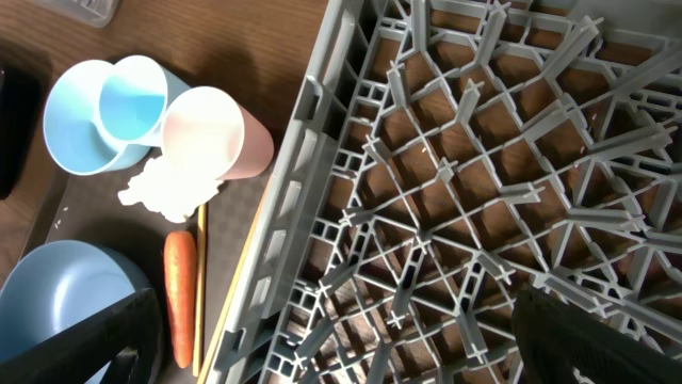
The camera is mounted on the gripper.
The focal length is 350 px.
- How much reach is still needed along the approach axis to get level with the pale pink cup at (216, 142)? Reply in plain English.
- Projected onto the approach axis, the distance from the fingertips to the pale pink cup at (216, 142) comes to 23.4 cm.
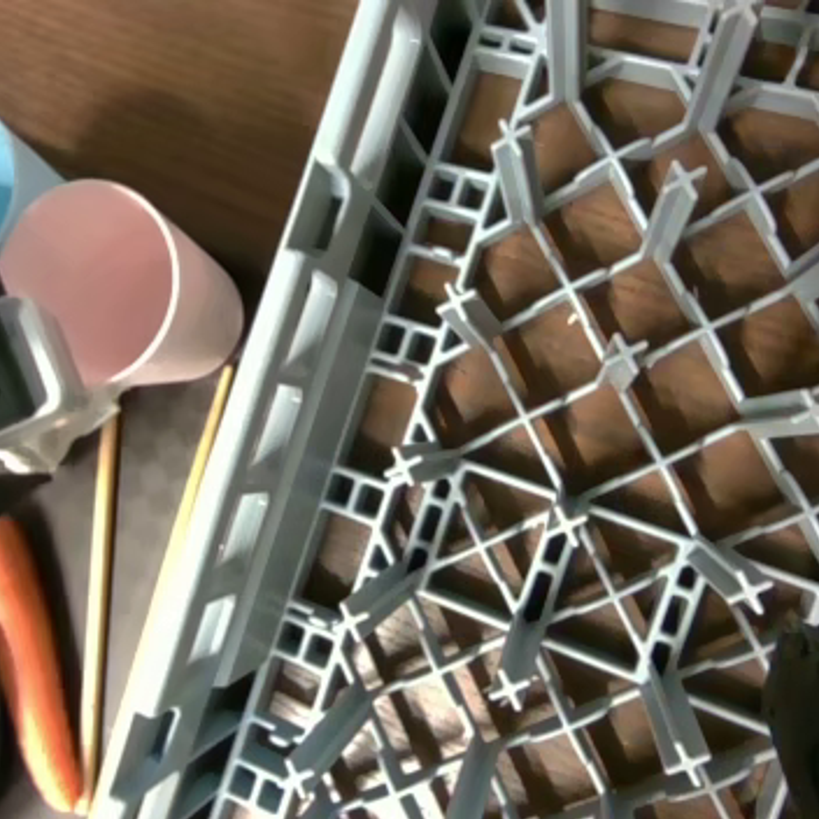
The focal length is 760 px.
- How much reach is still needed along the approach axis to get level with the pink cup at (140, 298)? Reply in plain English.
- Projected onto the approach axis, the distance from the fingertips to the pink cup at (140, 298) comes to 22.9 cm.
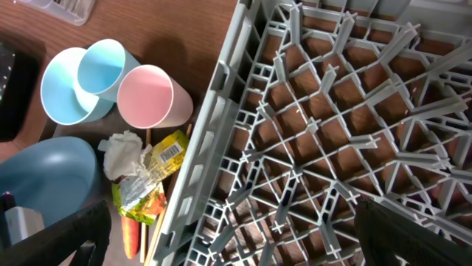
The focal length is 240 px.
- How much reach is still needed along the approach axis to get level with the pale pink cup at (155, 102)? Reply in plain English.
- Projected onto the approach axis, the distance from the fingertips to the pale pink cup at (155, 102) comes to 24.1 cm.
